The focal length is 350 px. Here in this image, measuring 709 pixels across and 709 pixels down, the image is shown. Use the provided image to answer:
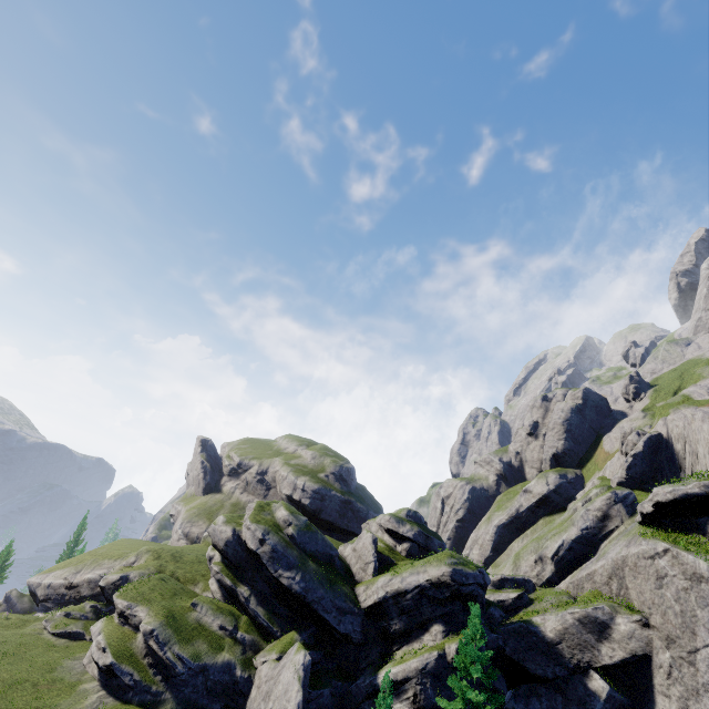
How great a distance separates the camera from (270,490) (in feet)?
212

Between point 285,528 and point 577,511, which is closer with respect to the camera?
point 285,528

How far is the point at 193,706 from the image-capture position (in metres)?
26.8

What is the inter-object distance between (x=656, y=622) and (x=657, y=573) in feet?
12.1

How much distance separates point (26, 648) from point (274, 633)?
20878 mm

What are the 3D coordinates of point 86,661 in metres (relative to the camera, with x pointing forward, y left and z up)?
(29.50, 22.26, -25.58)

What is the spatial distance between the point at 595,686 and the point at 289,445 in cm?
5903

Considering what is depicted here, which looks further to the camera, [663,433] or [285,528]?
[663,433]

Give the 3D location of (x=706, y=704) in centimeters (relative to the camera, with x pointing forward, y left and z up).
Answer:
(2425, -2406, -2391)

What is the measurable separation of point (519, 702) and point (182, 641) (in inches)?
1131

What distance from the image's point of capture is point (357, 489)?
70438 millimetres

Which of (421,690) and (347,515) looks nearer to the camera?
(421,690)

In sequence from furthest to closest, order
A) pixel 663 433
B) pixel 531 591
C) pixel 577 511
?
pixel 663 433 → pixel 577 511 → pixel 531 591

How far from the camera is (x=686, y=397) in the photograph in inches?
2315

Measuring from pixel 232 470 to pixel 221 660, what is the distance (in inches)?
1669

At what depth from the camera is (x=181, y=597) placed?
1309 inches

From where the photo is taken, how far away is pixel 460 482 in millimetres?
74625

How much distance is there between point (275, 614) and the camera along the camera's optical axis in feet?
110

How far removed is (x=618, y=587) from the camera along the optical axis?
32250mm

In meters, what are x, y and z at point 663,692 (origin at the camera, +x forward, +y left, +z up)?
(27.08, -23.57, -25.85)

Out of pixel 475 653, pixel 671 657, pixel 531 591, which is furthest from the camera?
pixel 531 591

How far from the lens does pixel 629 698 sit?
94.1ft

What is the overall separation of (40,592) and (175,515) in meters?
24.1
